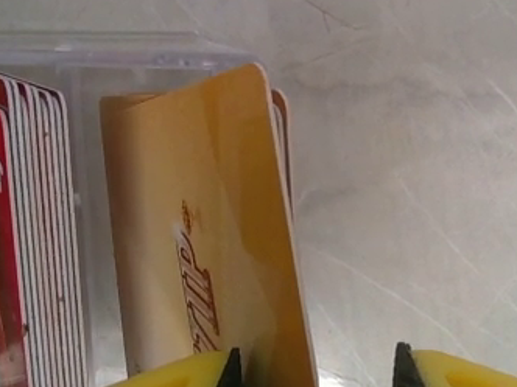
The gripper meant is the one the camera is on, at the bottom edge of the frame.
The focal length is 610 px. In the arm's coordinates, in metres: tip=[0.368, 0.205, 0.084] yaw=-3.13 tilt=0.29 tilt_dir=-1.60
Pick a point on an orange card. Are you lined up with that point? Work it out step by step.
Orange card: pixel (200, 230)
Spot straight below the gripper: (318, 383)
Gap right in the picture ≈ -0.021 m
Gap up in the picture ≈ 0.019 m
Picture right, in the arm's axes = (cos(yaw), sin(yaw)) = (cos(-3.13), sin(-3.13)) = (-1.000, -0.012)
Picture up, in the arm's axes = (-sin(yaw), cos(yaw)) = (0.012, -1.000)
Move = gap right × picture right + gap up × picture up = -0.021 × (-1.000, -0.012) + 0.019 × (0.012, -1.000) = (0.021, -0.019) m
Target = tip + move = (0.368, 0.205) + (0.021, -0.019) = (0.389, 0.186) m
Length of the move = √(0.021² + (-0.019)²) = 0.028 m
Lined up (within 0.02 m)? 0.028 ≥ 0.02, so no
